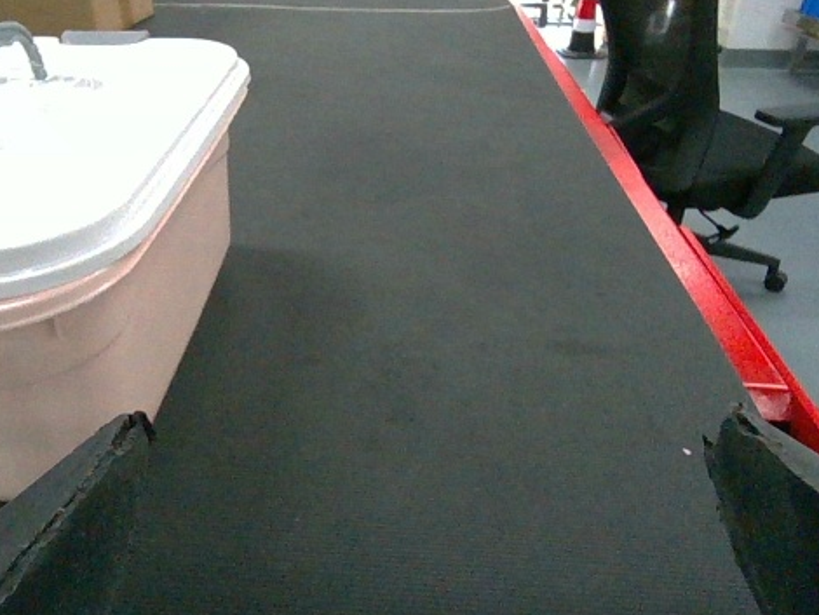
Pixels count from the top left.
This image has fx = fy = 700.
How far is it, along the gripper's heading, from the fingertips to the box at (21, 368)? 14.4 centimetres or so.
left or right of the jaws: the box at (21, 368) I'm going with left.
